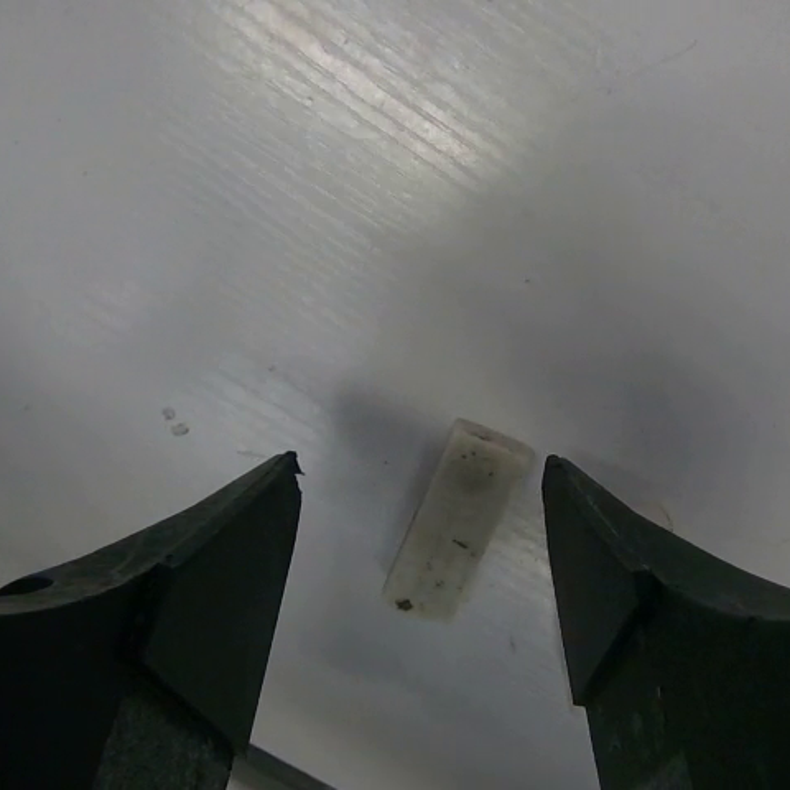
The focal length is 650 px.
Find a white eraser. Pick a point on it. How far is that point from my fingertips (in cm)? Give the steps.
Where the fingertips would meet: at (418, 473), depth ≈ 14.9 cm
White eraser: at (483, 468), depth ≈ 16.4 cm
Ahead = object depth - fingertip depth = 16.4 - 14.9 = 1.5 cm
Right of the fingertips ≈ 1.6 cm
Down from the fingertips ≈ 0.1 cm
Distance = √(ahead² + right² + down²) = √(1.5² + 1.6² + 0.1²) = 2.2 cm
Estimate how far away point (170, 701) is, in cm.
8.1
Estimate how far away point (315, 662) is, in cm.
19.1
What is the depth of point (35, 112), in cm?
15.6
